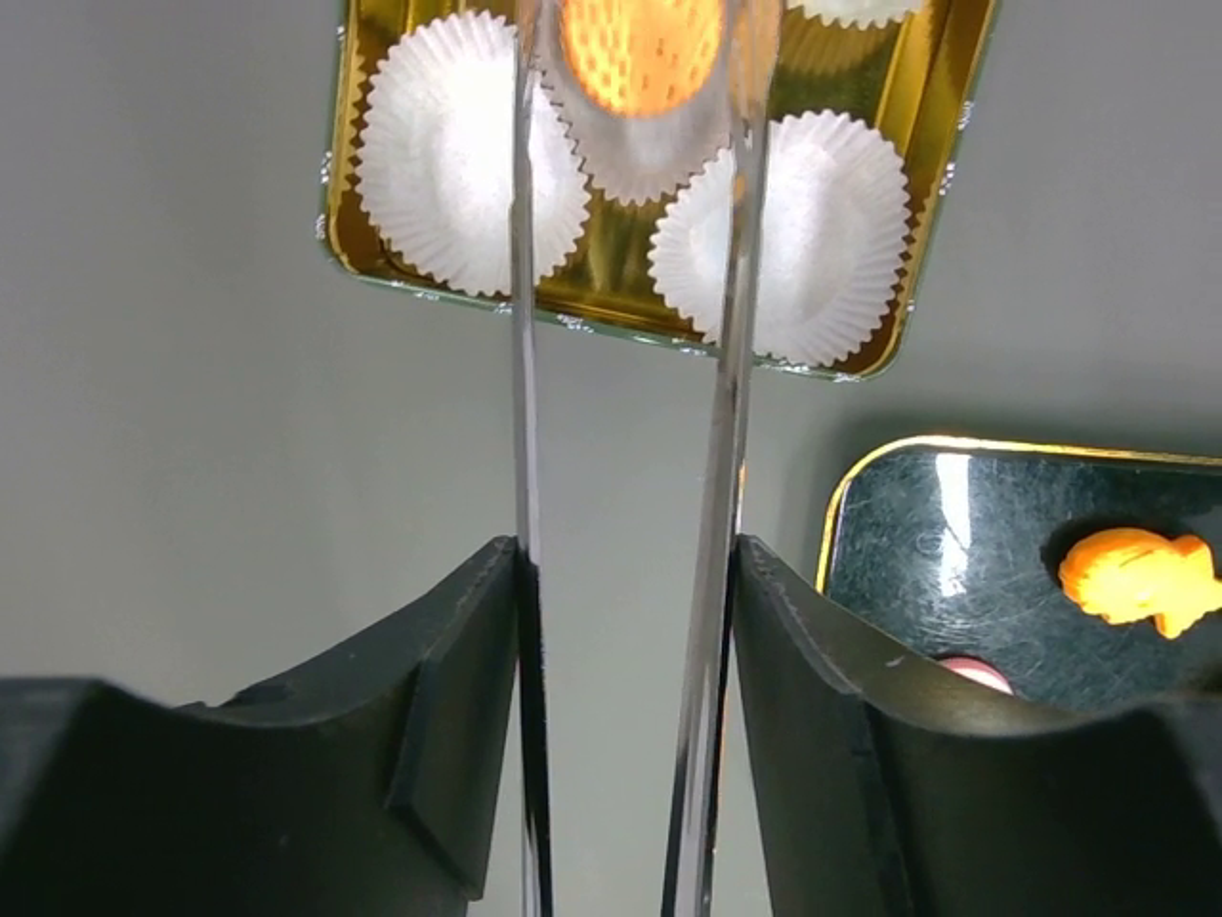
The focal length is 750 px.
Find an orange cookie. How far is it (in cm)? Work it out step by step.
Position in the image: (640, 46)
Edge pixels: (566, 59), (715, 59)
Apparent size = 715 - 566 = 149 px
True size ≈ 4.1 cm
Distance from the camera = focal length · true size / apparent size = 750 · 4.1 / 149 = 20.6 cm
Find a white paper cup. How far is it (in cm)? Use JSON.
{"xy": [650, 144], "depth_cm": 21.6}
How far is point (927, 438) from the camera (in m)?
0.25
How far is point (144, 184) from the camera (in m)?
0.26
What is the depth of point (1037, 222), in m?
0.25
